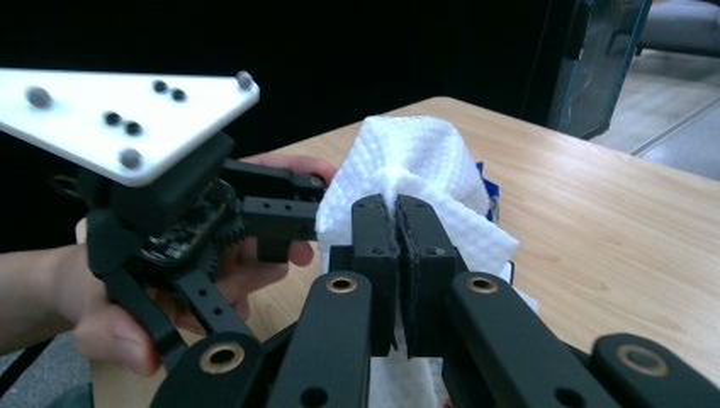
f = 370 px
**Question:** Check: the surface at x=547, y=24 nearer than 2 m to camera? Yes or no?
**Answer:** yes

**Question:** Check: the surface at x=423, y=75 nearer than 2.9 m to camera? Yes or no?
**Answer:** yes

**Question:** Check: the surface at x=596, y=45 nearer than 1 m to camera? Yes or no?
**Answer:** no

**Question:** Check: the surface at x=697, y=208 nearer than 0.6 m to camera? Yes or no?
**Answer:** yes

